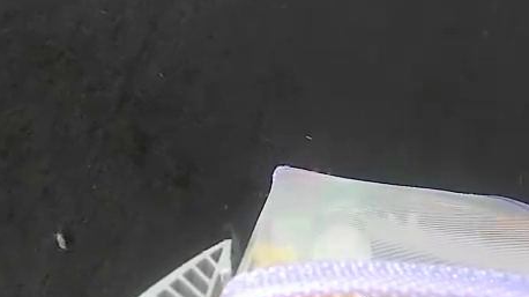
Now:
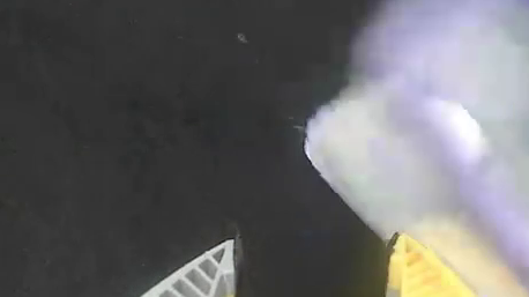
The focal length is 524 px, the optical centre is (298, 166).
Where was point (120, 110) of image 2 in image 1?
[201, 182]
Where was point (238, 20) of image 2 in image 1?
[316, 119]
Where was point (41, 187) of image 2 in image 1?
[119, 241]
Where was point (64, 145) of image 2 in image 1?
[147, 205]
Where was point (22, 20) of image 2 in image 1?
[132, 91]
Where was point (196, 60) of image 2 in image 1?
[275, 148]
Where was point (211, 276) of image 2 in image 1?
on the gripper
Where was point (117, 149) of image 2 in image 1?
[192, 216]
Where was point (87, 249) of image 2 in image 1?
out of view
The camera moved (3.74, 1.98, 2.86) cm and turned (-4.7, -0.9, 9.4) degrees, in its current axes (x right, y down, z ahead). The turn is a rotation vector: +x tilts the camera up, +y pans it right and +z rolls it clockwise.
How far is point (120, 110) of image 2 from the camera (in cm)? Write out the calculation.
In image 1: (201, 182)
Lens distortion: small
Without the rotation = (201, 182) rotated by (4.7, 0.9, -9.4) degrees = (210, 154)
Disparity in x = 210 - 120 = 90 px
Pixels from centre = 210 - 298 = -88 px
Depth = (focal length * move right - pixels from centre * move ahead) / disparity = (524 * 3.74 - (-88) * 2.86) / 90 = (1959.76 - (-251.68)) / 90 = 2211.44 / 90 = 24.6 cm
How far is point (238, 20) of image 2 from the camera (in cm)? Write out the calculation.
In image 1: (316, 119)
Lens distortion: small
Without the rotation = (316, 119) rotated by (4.7, 0.9, -9.4) degrees = (313, 72)
Disparity in x = 313 - 238 = 75 px
Pixels from centre = 313 - 298 = 15 px
Depth = (focal length * move right - pixels from centre * move ahead) / disparity = (524 * 3.74 - 15 * 2.86) / 75 = (1959.76 - 42.9) / 75 = 1916.86 / 75 = 25.6 cm
